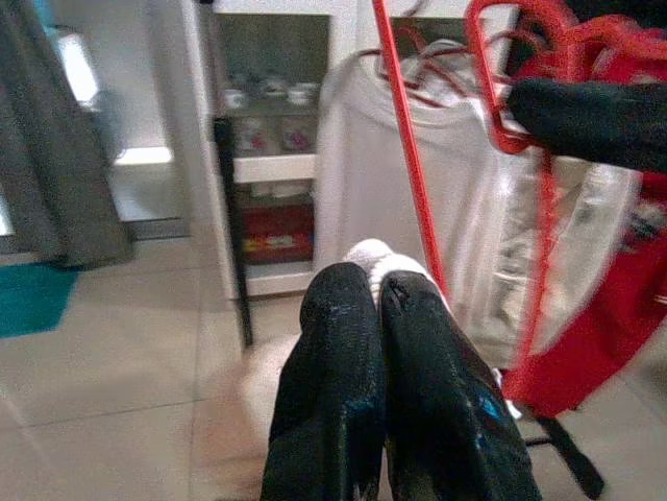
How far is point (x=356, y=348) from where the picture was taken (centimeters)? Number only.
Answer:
6.4
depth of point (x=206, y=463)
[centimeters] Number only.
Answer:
92.7
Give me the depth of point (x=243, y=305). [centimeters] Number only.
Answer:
71.5
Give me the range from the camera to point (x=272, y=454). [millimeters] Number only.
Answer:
61
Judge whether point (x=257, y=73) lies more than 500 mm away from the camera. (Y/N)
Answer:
Y
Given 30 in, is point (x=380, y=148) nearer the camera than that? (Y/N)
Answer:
Y
